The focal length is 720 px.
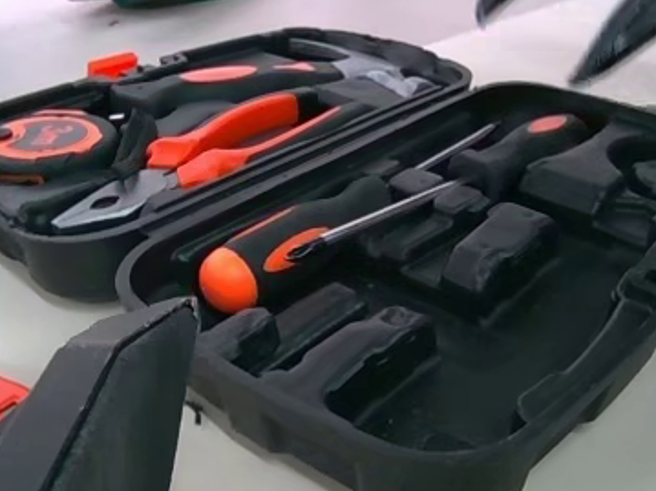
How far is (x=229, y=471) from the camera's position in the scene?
19.2cm

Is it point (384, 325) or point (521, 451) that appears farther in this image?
point (384, 325)

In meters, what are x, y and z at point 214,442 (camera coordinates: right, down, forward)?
(-0.031, 0.055, 0.202)

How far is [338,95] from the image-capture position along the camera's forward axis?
0.370m

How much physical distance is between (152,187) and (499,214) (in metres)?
0.134

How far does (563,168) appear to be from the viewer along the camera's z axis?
0.956ft

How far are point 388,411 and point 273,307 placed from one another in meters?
0.062

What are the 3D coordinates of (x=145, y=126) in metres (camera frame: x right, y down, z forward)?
(-0.081, -0.053, 0.334)

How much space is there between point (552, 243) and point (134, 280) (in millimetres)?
145

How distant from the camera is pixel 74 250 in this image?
248mm

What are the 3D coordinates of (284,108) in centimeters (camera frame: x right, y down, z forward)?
(-2.1, -6.6, 35.7)

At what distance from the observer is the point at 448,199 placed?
272mm

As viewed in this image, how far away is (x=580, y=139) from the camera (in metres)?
0.330

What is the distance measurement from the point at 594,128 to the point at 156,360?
0.303 m

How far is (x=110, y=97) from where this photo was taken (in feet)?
1.220

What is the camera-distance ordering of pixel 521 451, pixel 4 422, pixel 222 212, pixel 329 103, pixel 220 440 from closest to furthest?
1. pixel 4 422
2. pixel 521 451
3. pixel 220 440
4. pixel 222 212
5. pixel 329 103

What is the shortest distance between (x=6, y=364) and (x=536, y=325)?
16.8 centimetres

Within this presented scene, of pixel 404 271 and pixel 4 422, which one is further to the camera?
pixel 404 271

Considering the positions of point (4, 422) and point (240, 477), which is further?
point (240, 477)

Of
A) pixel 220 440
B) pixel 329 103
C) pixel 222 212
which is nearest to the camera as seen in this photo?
pixel 220 440

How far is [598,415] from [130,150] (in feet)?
0.720

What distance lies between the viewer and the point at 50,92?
36.1cm

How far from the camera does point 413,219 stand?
271mm
